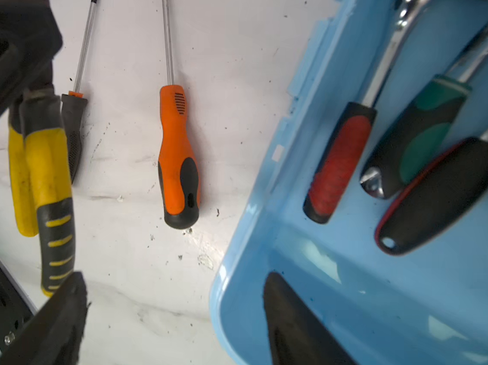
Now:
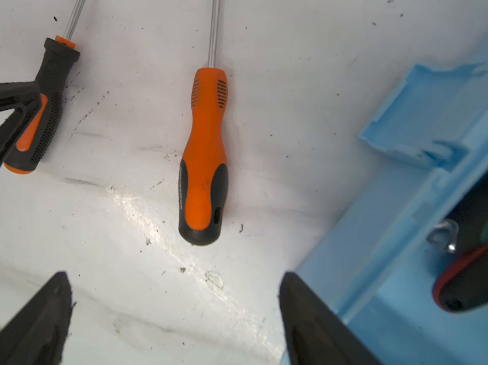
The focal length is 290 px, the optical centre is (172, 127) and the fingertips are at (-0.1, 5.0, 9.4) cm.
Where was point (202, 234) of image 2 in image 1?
[180, 217]
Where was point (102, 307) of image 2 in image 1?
[127, 300]
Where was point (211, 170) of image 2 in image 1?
[178, 164]
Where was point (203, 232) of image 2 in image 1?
[180, 216]
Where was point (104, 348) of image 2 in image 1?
[134, 337]
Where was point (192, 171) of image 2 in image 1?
[164, 167]
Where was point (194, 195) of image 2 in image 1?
[168, 186]
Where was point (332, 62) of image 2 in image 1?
[260, 56]
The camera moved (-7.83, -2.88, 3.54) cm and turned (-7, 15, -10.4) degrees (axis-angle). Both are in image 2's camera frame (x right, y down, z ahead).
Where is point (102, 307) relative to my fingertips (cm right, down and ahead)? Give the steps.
Match in image 1: (127, 300)
Lens distortion: small
Without the rotation = (127, 300) rotated by (7, -15, 10.4) degrees = (21, 250)
Parallax in x = 21 - 102 = -81 px
Pixels from centre = 21 - 172 = -151 px
Depth = (focal length * move right - pixels from centre * move ahead) / parallax = (290 * (-7.83) - (-151) * 3.54) / (-81) = (-2270.7 - (-534.54)) / (-81) = -1736.16 / (-81) = 21.4 cm
Right of the camera: about -5.2 cm
Down from the camera: about 12.5 cm
From the fingertips = (right, down, depth) - fingertips = (-5.2, 12.5, 21.4) - (-0.1, 5.0, 9.4) = (-5.1, 7.5, 12.0) cm
Would the fingertips close on that exact spot? no
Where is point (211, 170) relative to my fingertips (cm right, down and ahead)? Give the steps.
Match in image 1: (178, 164)
Lens distortion: small
Without the rotation = (178, 164) rotated by (7, -15, 10.4) degrees = (98, 122)
Parallax in x = 98 - 211 = -113 px
Pixels from centre = 98 - 172 = -74 px
Depth = (focal length * move right - pixels from centre * move ahead) / parallax = (290 * (-7.83) - (-74) * 3.54) / (-113) = (-2270.7 - (-261.96)) / (-113) = -2008.74 / (-113) = 17.8 cm
Right of the camera = (x - centre x) * depth / focal length = (211 - 172) * 17.8 / 290 = 2.4 cm
Down from the camera = (y - centre y) * depth / focal length = (170 - 127) * 17.8 / 290 = 2.6 cm
From the fingertips = (right, down, depth) - fingertips = (2.4, 2.6, 17.8) - (-0.1, 5.0, 9.4) = (2.5, -2.4, 8.4) cm
Would the fingertips close on that exact spot? no
